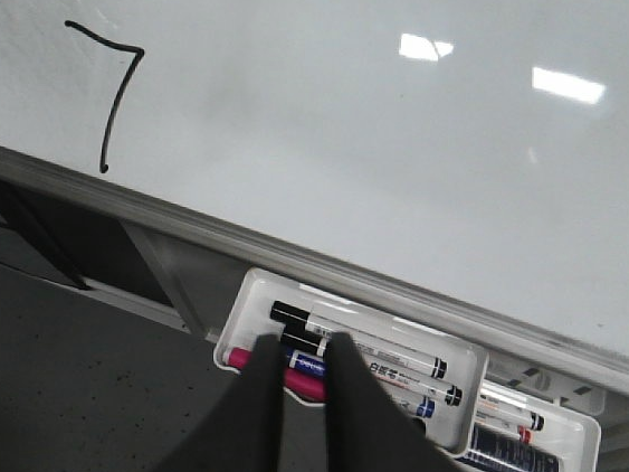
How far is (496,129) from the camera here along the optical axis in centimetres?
25.1

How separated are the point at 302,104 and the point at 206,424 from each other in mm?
212

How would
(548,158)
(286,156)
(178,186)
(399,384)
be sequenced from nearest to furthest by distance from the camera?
(548,158) → (286,156) → (178,186) → (399,384)

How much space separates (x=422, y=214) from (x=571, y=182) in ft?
0.223

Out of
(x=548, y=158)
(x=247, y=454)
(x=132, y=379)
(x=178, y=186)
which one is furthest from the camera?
(x=132, y=379)

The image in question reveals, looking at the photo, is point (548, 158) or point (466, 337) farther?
point (466, 337)

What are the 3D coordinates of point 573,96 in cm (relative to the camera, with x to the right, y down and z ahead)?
(11.2, -6.0, 23.7)

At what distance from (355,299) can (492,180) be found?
9.4cm

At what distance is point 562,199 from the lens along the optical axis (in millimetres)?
255

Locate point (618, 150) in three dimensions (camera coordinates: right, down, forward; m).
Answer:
(0.132, -0.037, 0.241)

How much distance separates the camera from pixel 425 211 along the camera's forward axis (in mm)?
274

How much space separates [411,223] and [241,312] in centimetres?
21.5

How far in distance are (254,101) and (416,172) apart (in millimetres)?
89

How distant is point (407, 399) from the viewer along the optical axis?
1.370ft

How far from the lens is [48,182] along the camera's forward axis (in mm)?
324

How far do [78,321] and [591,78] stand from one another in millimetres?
1135

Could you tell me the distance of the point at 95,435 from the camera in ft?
3.470

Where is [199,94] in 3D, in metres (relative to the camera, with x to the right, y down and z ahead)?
(-0.060, -0.073, 0.282)

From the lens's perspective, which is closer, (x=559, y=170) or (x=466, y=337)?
(x=559, y=170)

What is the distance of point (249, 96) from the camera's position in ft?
0.903

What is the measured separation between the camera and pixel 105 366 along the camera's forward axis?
111.6 cm

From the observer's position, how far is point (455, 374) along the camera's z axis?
426mm

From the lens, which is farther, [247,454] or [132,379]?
[132,379]
